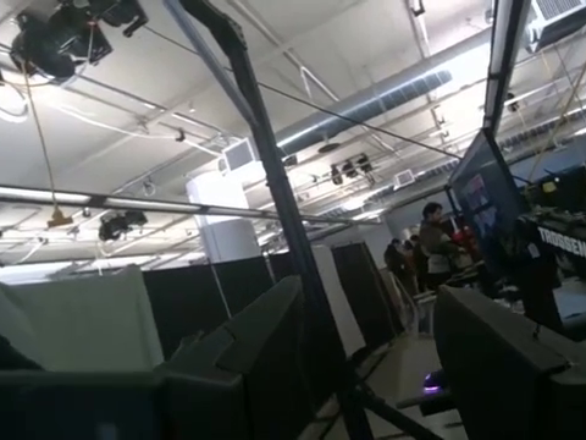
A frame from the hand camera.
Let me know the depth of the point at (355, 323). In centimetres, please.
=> Around 498 centimetres.
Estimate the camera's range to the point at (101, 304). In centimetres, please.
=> Around 230 centimetres.
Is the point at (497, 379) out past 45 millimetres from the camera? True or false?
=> True.
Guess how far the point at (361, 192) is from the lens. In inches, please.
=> Around 200 inches.
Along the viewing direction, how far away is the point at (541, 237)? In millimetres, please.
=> Around 517 millimetres.
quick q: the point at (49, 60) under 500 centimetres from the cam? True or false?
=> True.
